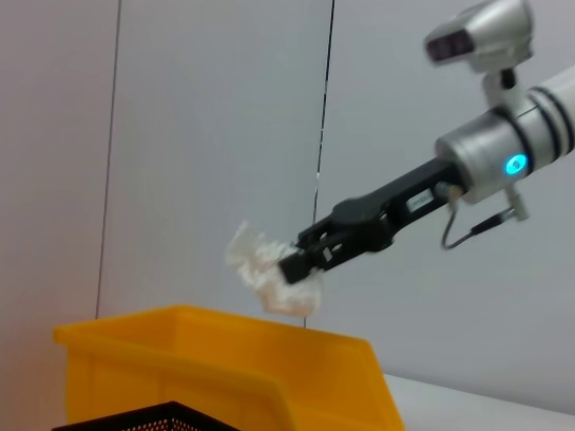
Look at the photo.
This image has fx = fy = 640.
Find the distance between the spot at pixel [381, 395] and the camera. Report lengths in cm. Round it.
48
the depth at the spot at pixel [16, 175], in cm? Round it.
48
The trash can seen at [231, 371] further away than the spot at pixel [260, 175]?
no
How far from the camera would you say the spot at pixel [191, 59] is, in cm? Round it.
65
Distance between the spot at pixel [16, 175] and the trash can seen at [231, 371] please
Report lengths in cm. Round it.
23
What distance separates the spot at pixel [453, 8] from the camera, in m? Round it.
0.83
